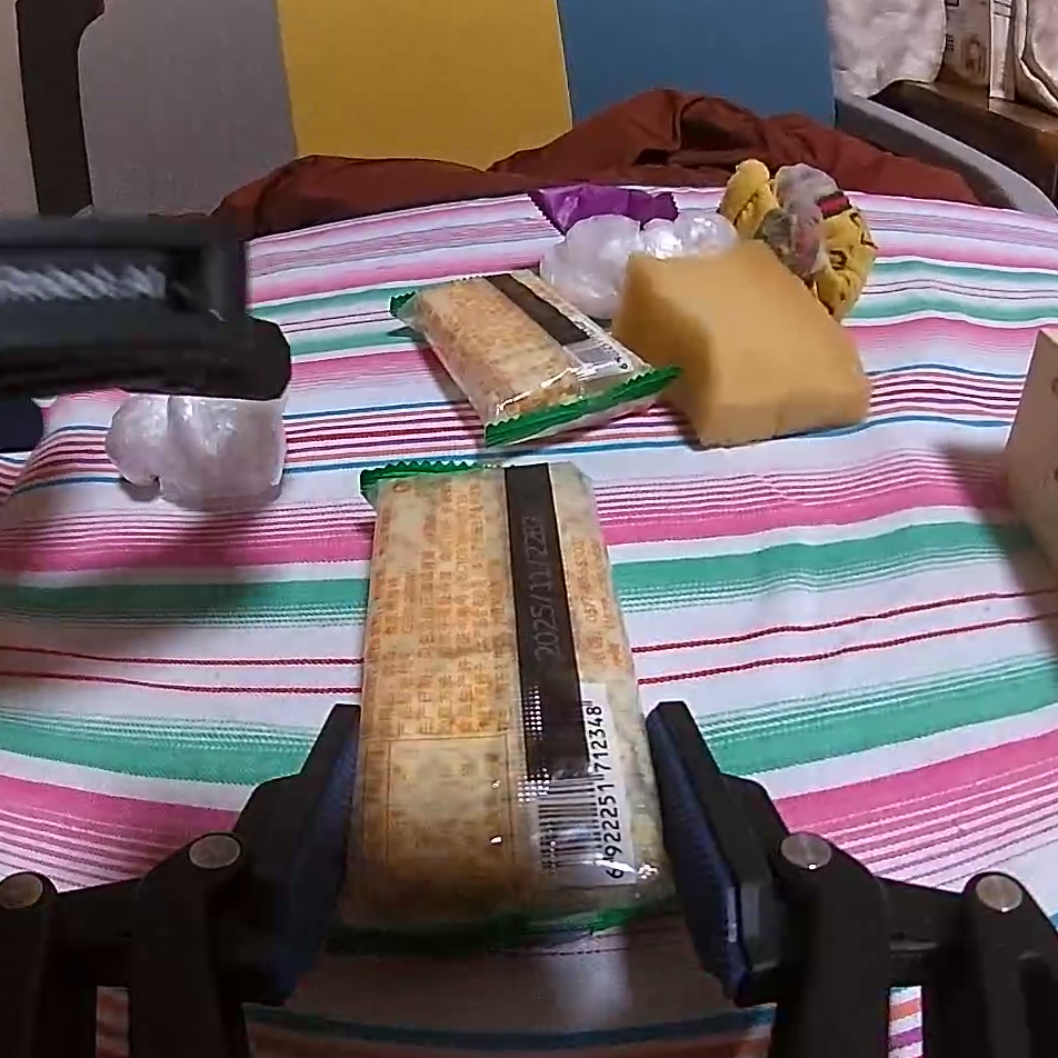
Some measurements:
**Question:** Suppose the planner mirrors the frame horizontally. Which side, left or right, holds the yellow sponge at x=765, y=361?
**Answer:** left

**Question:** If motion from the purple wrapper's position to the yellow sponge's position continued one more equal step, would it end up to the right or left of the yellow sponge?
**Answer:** right

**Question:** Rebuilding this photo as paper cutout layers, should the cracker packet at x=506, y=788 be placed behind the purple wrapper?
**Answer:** no

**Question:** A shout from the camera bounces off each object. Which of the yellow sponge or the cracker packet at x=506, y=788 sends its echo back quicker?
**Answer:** the cracker packet

